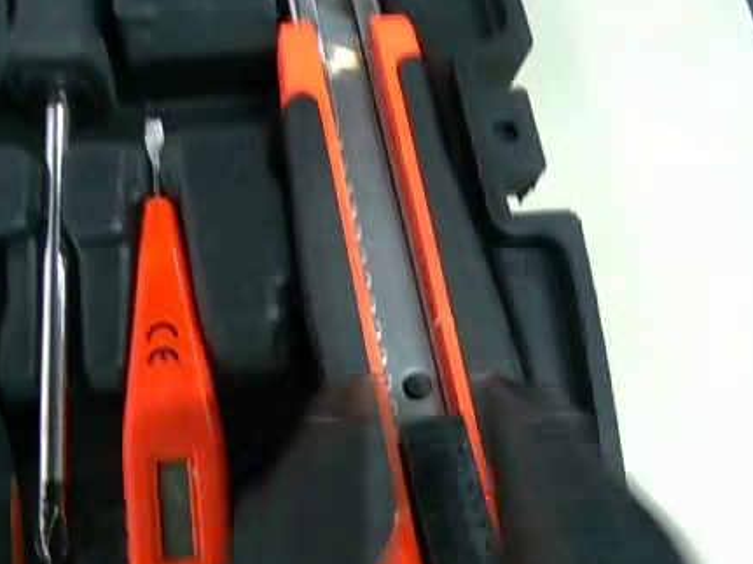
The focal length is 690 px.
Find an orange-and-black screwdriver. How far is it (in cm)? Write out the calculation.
Location: (177, 512)
Endpoints: (124, 450), (222, 445)
Size in pixels = √((222 − 124)² + (450 − 445)²) = 98 px
Actual size ≈ 1.7 cm
Depth = focal length × actual size ÷ size in pixels = 690 × 1.7 ÷ 98 = 12.0 cm
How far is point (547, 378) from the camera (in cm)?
13.0
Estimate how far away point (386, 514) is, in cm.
7.4
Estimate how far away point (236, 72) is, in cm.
15.2
